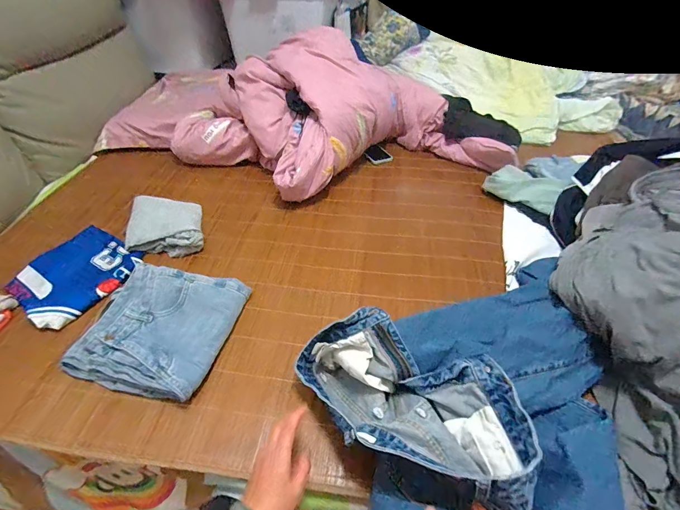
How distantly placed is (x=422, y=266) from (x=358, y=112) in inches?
19.45

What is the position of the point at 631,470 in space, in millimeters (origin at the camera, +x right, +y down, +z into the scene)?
(443, 327, 512)

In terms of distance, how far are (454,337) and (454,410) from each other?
0.445 feet

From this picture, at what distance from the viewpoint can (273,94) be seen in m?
1.026

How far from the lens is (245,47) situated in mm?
1519

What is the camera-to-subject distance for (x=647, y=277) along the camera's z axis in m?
0.518

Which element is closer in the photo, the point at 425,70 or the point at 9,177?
the point at 9,177

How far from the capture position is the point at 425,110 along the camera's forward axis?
45.92 inches

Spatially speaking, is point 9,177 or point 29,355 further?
point 9,177

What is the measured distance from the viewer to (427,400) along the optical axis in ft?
1.710

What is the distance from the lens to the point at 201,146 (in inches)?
42.85

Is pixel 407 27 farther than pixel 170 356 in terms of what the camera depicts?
Yes

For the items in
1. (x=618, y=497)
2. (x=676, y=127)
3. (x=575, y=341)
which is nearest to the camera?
(x=618, y=497)

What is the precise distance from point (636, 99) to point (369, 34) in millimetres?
1182

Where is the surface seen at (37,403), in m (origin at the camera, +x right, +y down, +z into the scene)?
(-0.541, 0.265, 0.602)

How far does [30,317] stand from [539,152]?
61.05 inches

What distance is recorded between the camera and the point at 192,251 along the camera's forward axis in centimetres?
83.4

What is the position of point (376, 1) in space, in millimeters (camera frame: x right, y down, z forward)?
(198, -1399, 1856)

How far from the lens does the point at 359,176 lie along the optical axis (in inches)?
43.23

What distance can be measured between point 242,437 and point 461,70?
1530 millimetres

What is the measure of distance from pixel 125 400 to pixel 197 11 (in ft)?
5.290

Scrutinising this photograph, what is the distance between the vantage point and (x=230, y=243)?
0.855 m

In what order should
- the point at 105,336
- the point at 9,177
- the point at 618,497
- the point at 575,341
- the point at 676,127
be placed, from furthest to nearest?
the point at 676,127
the point at 9,177
the point at 105,336
the point at 575,341
the point at 618,497
